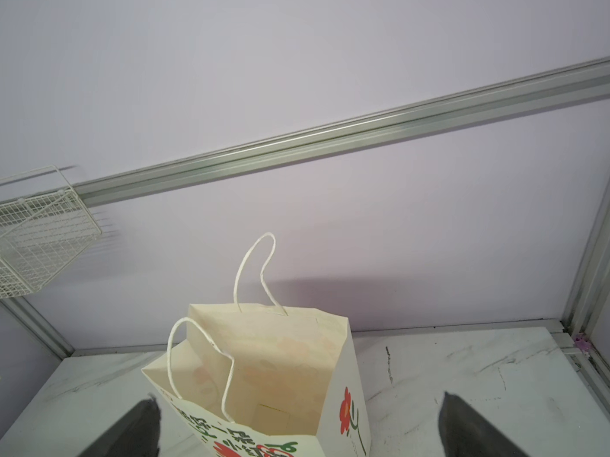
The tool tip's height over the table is 41.1 centimeters.
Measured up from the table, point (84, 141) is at 45.5 centimeters.
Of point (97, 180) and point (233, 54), point (233, 54) is higher.
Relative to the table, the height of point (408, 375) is 0.0 centimeters.
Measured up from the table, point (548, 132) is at 32.4 centimeters.
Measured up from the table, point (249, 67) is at 48.3 centimeters.
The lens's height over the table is 50.2 centimeters.
